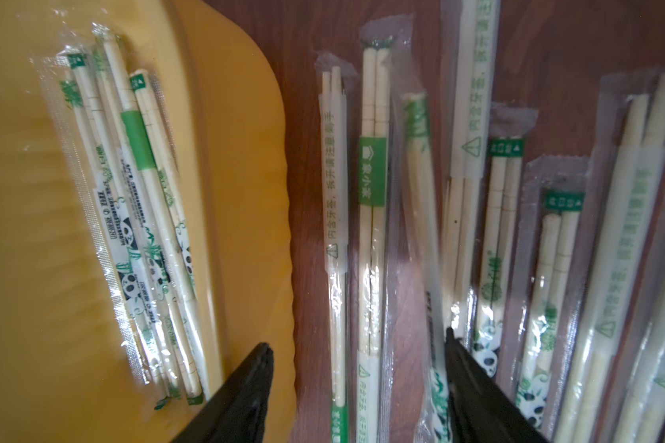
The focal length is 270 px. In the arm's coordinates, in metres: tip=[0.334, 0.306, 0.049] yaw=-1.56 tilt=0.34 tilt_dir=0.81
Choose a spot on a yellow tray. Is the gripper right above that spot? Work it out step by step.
Yellow tray: at (70, 400)
Spot straight below the gripper: (381, 308)
Gap right in the image ≈ -0.176 m
Gap up in the image ≈ -0.065 m
Image right, in the arm's axes = (cos(yaw), sin(yaw)) = (cos(-1.56), sin(-1.56)) = (0.011, -1.000)
Image up, in the arm's axes = (-sin(yaw), cos(yaw)) = (1.000, 0.011)
Move = gap right * image right + gap up * image up = -0.176 * (0.011, -1.000) + (-0.065) * (1.000, 0.011) = (-0.067, 0.175) m
New position = tip + move = (0.334, 0.306) + (-0.067, 0.175) = (0.267, 0.481) m
Distance to move = sqrt((-0.067)^2 + 0.175^2) = 0.187 m
Lined up (within 0.02 m)? 0.187 >= 0.02, so no
